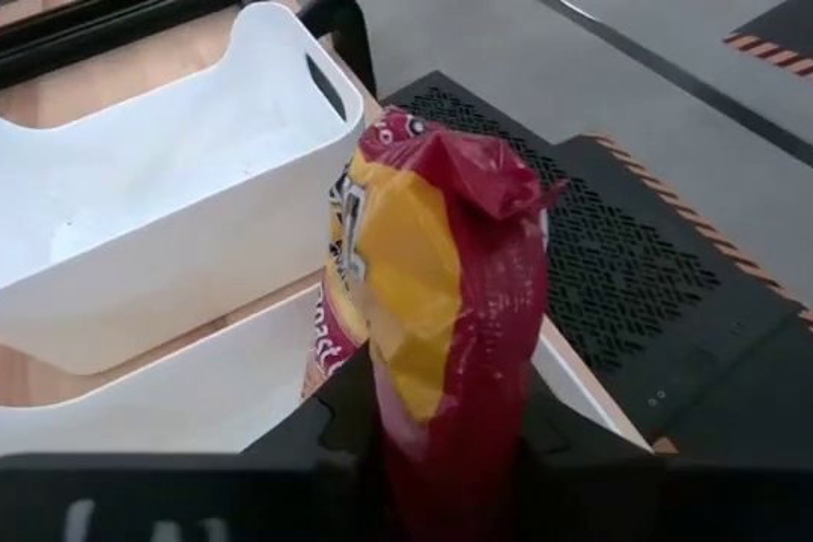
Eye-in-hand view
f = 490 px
[request] How far apart are the fingertips and the orange Maruchan packet at (434, 283) (cm)? No need to be exact.
[reply] About 5 cm from the orange Maruchan packet at (434, 283).
